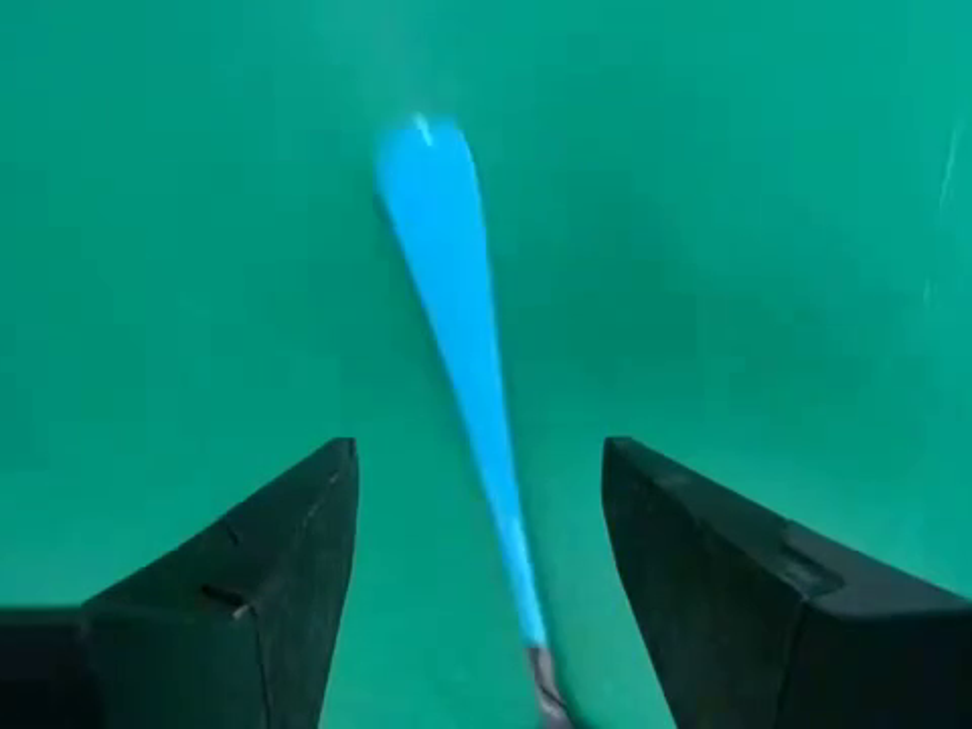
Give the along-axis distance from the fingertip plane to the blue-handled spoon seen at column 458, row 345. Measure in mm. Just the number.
39
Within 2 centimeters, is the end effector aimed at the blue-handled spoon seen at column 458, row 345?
yes
